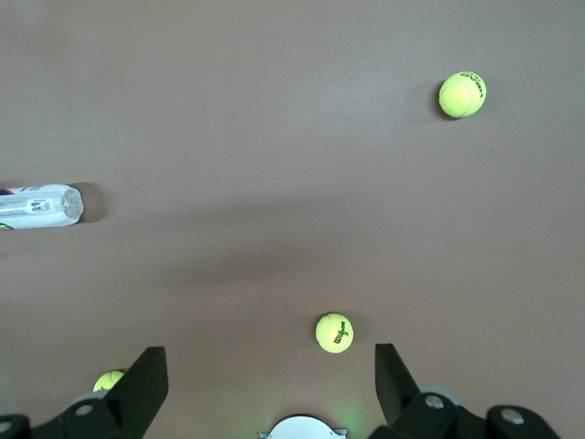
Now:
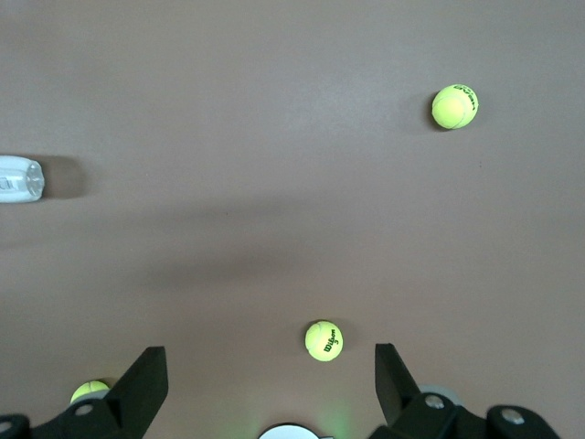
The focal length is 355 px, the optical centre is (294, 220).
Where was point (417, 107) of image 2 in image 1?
[424, 96]
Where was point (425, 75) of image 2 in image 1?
[431, 64]
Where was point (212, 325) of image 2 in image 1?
[225, 317]
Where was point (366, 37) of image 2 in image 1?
[370, 28]
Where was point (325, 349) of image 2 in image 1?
[335, 341]
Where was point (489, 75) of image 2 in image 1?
[498, 61]
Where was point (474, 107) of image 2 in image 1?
[482, 94]
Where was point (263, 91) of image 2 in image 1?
[269, 87]
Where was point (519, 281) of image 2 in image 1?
[535, 272]
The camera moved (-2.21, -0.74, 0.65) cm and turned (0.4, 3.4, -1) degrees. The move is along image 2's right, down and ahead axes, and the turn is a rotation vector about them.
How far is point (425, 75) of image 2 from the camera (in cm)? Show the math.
Match in image 1: (431, 64)
Lens distortion: small
With the camera's turn undone = (431, 64) rotated by (-0.4, -3.4, 1) degrees = (410, 72)
Parallax in x = 410 - 425 = -15 px
Pixels from centre = 410 - 294 = 116 px
Depth = (focal length * move right - pixels from centre * move ahead) / parallax = (355 * (-2.21) - 116 * 0.65) / (-15) = (-784.55 - 75.4) / (-15) = -859.95 / (-15) = 57.3 cm
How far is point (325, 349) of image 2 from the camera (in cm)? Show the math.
Match in image 1: (335, 341)
Lens distortion: small
With the camera's turn undone = (335, 341) rotated by (-0.4, -3.4, 1) degrees = (312, 344)
Parallax in x = 312 - 325 = -13 px
Pixels from centre = 312 - 294 = 18 px
Depth = (focal length * move right - pixels from centre * move ahead) / parallax = (355 * (-2.21) - 18 * 0.65) / (-13) = (-784.55 - 11.7) / (-13) = -796.25 / (-13) = 61.2 cm
